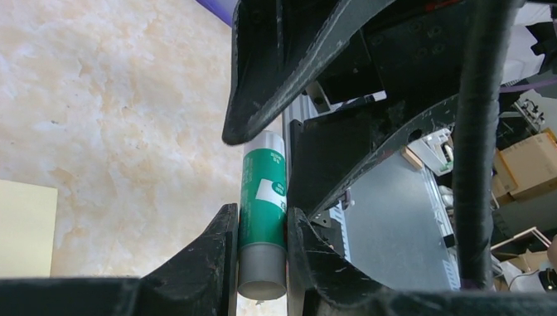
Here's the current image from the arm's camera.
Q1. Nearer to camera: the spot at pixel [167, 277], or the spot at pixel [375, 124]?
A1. the spot at pixel [167, 277]

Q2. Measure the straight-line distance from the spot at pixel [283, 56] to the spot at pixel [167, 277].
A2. 4.1 inches

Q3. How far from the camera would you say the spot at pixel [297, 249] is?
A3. 3.9 inches

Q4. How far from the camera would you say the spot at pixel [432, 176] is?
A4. 40.9 inches

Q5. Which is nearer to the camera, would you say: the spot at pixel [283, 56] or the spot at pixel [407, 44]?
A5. the spot at pixel [283, 56]

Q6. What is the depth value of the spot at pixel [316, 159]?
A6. 7.6 inches

